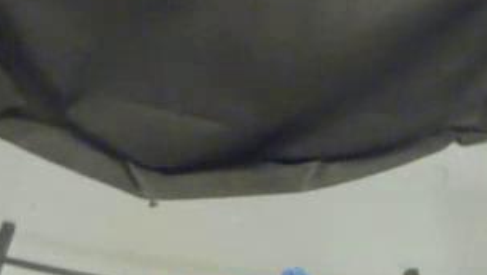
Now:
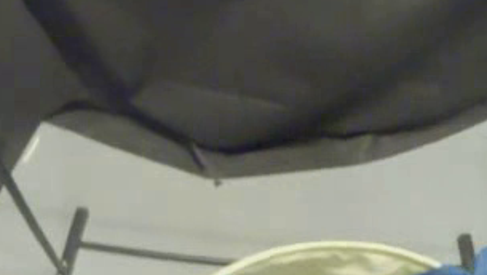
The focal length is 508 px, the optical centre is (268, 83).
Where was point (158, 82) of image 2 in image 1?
[96, 94]
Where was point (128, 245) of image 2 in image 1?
[55, 264]
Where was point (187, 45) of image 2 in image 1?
[126, 57]
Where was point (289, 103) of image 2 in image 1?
[231, 124]
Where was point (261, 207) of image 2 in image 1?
[195, 232]
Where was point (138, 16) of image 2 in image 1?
[77, 23]
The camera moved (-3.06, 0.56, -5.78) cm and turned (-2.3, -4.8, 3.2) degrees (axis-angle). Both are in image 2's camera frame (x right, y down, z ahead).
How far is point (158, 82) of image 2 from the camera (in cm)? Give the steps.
In image 1: (96, 94)
Lens distortion: too large to triangulate
Depth ≈ 105.5 cm
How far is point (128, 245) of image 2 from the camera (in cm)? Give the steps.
In image 1: (55, 264)
Lens distortion: too large to triangulate
Depth ≈ 91.8 cm
